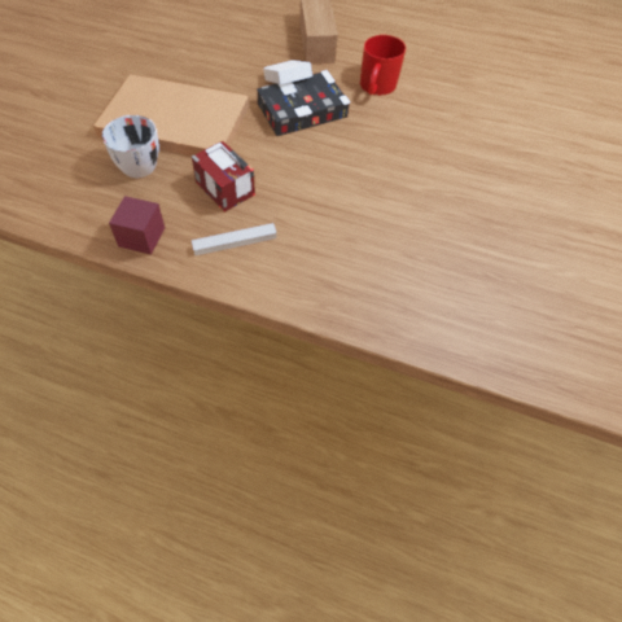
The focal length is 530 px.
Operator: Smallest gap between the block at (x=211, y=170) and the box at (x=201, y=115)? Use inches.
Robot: 0.4 in
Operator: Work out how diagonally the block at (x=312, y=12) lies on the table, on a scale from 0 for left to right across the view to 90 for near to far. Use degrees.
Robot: 85 deg
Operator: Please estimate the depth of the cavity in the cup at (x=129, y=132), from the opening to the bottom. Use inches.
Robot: 2.5 in
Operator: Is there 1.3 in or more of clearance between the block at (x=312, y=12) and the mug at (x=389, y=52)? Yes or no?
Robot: yes
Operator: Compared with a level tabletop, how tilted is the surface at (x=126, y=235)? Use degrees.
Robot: 90 deg
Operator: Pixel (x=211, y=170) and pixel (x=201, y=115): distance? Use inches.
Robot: 6.5 in
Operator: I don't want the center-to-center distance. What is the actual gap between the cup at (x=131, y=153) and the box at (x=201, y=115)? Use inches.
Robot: 0.4 in
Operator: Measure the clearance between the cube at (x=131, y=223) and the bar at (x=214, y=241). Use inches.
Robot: 2.1 in
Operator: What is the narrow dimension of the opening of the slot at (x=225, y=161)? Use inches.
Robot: 1.1 in
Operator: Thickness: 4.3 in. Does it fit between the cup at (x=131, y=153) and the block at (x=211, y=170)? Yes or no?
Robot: no
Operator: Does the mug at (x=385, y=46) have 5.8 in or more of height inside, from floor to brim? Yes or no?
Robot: no
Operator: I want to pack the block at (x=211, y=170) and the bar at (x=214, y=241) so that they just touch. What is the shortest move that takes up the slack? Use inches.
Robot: 2.1 in
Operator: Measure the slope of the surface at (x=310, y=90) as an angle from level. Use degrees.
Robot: 0 deg
